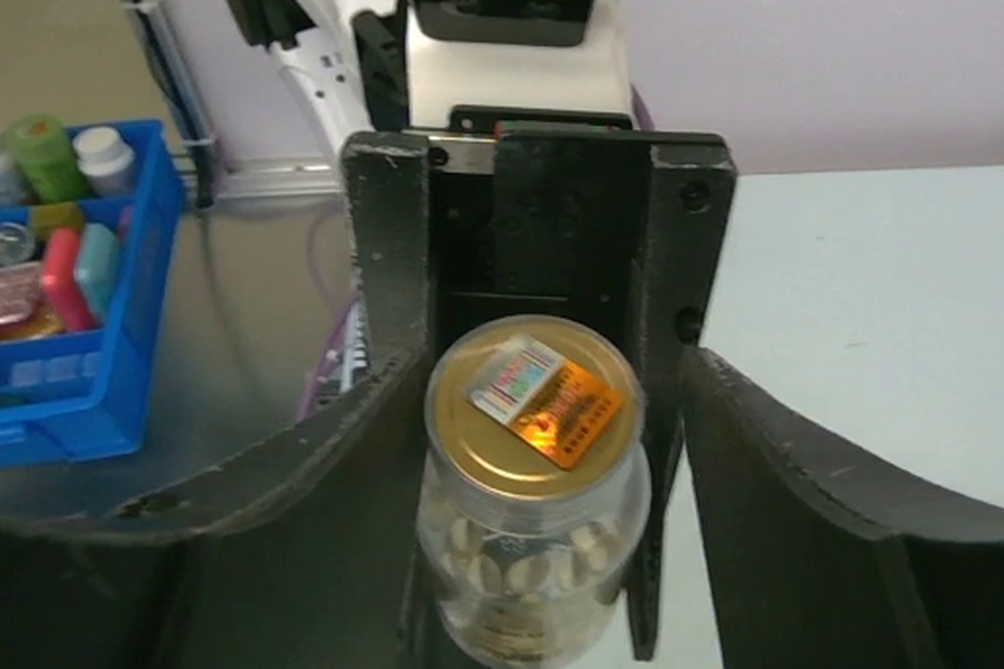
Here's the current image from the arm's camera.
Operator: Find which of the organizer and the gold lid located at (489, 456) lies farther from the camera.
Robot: the organizer
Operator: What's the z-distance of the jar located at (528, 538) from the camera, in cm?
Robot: 14.1 centimetres
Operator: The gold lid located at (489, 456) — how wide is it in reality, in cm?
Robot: 4.0 centimetres
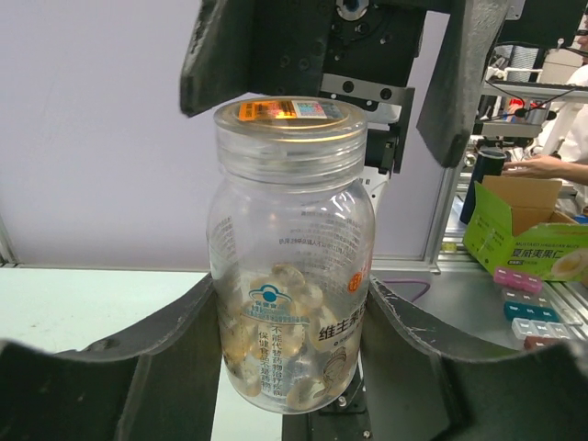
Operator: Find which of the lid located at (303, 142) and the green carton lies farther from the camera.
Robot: the green carton
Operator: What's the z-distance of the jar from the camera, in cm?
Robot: 9.4 centimetres
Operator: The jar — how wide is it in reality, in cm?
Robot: 4.9 centimetres
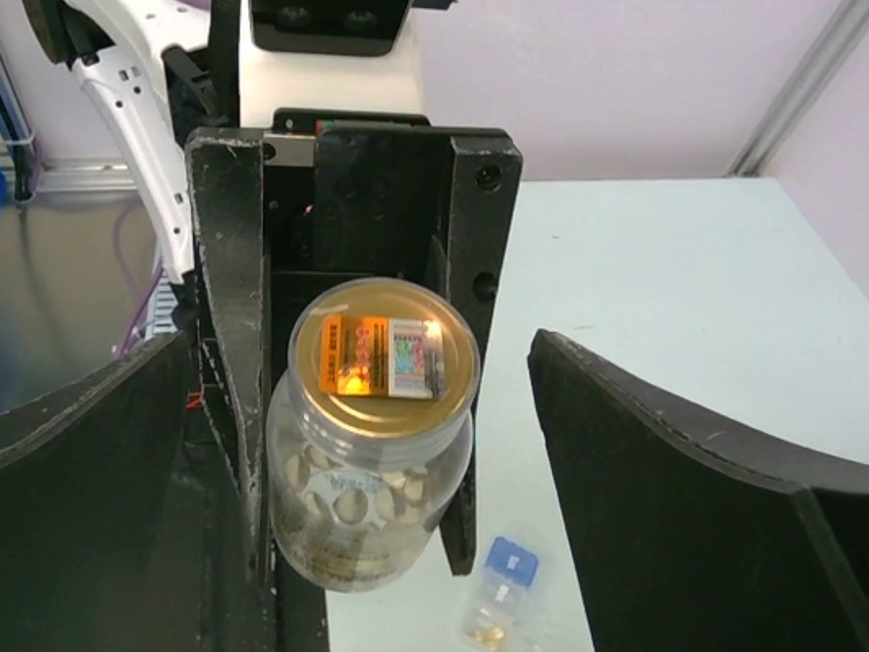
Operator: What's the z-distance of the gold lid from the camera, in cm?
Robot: 12.8 centimetres
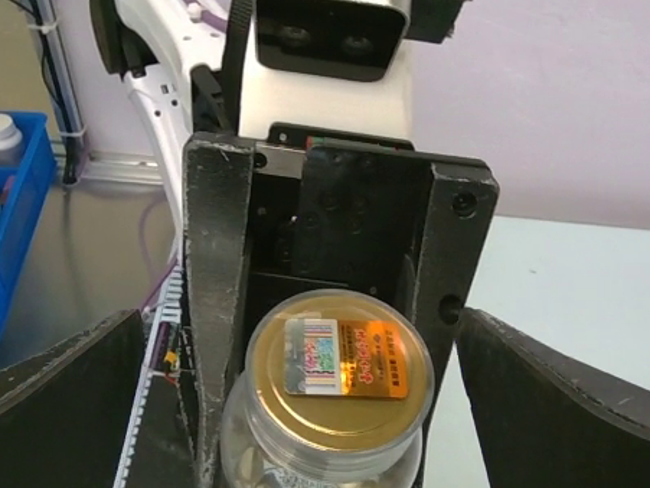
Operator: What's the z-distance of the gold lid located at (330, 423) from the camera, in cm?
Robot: 11.4 centimetres
